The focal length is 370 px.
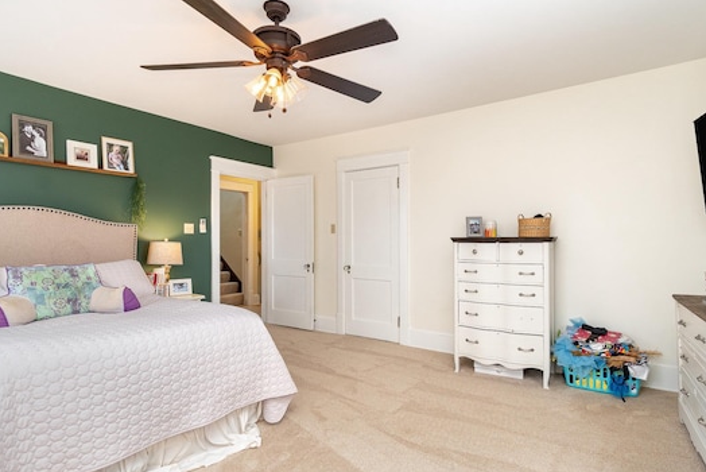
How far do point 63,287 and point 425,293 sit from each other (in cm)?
314

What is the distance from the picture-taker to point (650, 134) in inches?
115

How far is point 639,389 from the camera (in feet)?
8.98

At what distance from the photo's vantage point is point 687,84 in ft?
9.15

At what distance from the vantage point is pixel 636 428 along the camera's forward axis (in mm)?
2256

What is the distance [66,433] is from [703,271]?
4.07 metres

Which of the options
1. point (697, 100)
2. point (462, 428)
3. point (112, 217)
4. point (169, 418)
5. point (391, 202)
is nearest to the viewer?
point (169, 418)

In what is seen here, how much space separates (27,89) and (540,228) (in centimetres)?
440

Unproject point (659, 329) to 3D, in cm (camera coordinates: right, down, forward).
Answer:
(244, 75, 288)

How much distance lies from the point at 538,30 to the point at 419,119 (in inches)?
71.7

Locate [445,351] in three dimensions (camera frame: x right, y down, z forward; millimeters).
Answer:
(982, 1224, 3898)

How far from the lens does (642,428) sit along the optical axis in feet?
7.39

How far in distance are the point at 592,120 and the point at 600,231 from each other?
3.11 ft

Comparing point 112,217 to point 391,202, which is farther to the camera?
point 391,202

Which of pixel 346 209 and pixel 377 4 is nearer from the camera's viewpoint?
pixel 377 4

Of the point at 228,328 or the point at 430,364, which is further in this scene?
the point at 430,364

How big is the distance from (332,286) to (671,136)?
12.0ft

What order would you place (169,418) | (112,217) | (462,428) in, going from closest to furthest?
(169,418), (462,428), (112,217)

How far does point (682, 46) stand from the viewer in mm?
2555

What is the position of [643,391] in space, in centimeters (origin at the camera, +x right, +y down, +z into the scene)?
(226, 121, 281)

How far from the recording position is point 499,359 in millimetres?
3140

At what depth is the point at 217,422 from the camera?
2.18 m

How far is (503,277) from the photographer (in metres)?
3.13
